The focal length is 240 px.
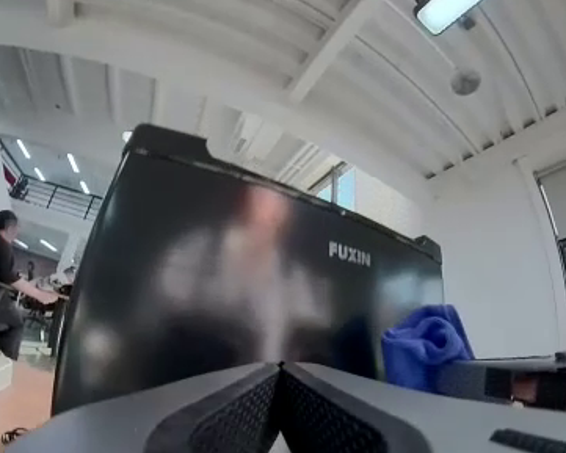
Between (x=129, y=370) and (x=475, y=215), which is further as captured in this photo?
(x=475, y=215)

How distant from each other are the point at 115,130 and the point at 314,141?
5858 mm

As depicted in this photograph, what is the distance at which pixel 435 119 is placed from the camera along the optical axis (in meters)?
1.891

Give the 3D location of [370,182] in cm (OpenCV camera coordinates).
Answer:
(137.9, -70.5, 361.6)

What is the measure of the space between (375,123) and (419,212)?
1.261 metres

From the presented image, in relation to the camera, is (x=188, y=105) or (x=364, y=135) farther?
(x=188, y=105)

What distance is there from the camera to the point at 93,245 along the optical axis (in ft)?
0.431

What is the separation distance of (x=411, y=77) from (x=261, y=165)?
201.12 inches

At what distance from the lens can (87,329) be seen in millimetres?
112

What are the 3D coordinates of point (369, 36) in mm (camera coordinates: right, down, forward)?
(596, -1332, 1385)

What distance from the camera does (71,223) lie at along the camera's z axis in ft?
14.883

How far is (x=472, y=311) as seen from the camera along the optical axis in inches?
71.55

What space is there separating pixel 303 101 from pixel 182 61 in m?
0.984

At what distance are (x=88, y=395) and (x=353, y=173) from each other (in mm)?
4571

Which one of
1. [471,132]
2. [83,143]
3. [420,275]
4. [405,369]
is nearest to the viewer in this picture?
[405,369]

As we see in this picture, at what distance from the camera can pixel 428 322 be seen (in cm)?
16.8

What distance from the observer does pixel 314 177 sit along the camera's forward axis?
601.8 cm

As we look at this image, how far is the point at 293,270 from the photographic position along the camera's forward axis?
7.28 inches

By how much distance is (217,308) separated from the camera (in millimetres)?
151

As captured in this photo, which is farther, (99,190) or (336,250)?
(99,190)

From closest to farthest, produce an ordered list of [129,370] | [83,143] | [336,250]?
[129,370]
[336,250]
[83,143]

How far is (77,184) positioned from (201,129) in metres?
3.546

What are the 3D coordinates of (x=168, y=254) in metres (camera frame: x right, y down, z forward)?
(-0.077, 0.018, 0.150)
